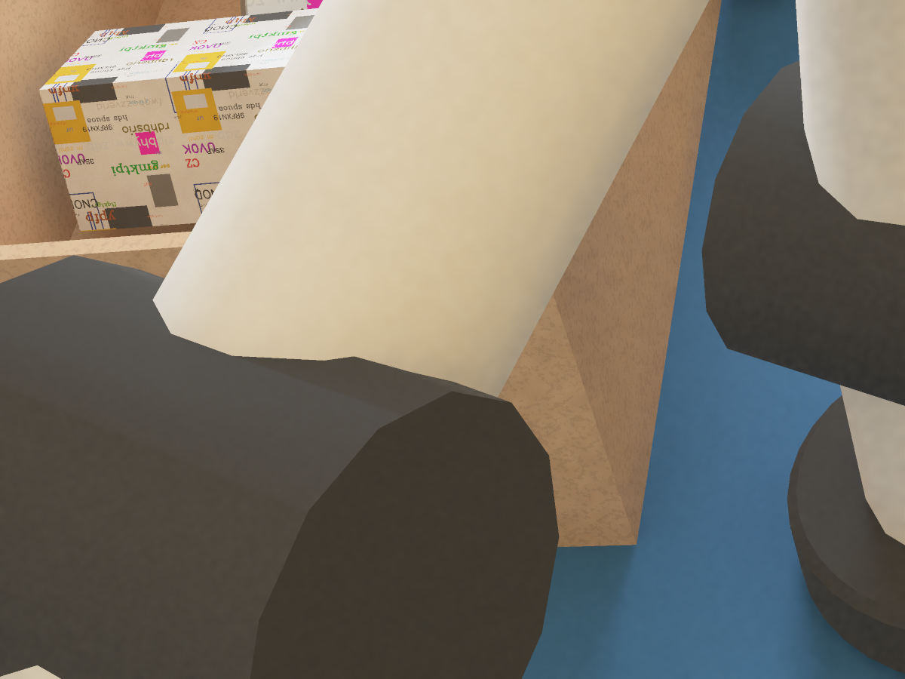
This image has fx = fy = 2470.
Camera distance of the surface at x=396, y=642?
20.4 inches
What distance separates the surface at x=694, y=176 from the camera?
41.9 inches
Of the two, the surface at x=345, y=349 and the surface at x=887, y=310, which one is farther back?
the surface at x=887, y=310
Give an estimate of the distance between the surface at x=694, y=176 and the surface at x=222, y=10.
11.7 inches
